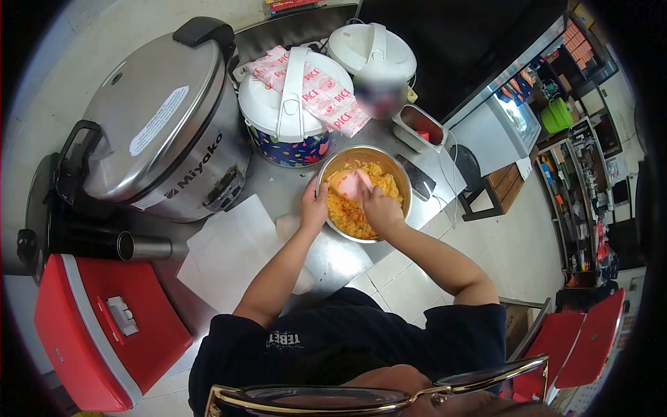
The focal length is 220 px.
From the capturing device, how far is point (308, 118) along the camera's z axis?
37.7 cm

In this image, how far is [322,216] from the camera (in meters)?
0.447

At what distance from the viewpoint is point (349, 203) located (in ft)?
1.866

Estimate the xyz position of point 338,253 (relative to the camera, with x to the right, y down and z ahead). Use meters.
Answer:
(0.035, 0.114, 0.566)

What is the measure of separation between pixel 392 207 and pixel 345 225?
14.5 cm

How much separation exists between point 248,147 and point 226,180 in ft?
0.416

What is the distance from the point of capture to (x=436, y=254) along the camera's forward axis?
0.338 metres

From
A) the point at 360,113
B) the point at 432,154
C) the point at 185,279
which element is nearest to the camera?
the point at 360,113

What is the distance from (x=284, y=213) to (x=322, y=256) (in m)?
0.153

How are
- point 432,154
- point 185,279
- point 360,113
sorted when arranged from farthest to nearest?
point 432,154, point 185,279, point 360,113

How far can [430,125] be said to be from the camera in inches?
23.01

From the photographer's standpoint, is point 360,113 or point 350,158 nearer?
point 360,113

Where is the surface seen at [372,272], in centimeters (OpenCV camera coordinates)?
(30.3, 40.5, 133.5)

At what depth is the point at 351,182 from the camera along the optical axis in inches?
20.31

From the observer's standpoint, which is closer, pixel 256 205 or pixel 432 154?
pixel 256 205

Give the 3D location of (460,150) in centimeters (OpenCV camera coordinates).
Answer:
(79.3, -35.4, 104.3)

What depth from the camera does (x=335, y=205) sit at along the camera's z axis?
56.7cm

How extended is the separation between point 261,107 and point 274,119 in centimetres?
3.9

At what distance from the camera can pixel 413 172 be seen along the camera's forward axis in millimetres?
622

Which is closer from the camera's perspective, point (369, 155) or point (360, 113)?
point (360, 113)

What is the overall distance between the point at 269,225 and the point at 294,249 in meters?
0.166

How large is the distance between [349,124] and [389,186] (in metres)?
0.237

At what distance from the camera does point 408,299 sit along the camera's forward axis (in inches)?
52.12
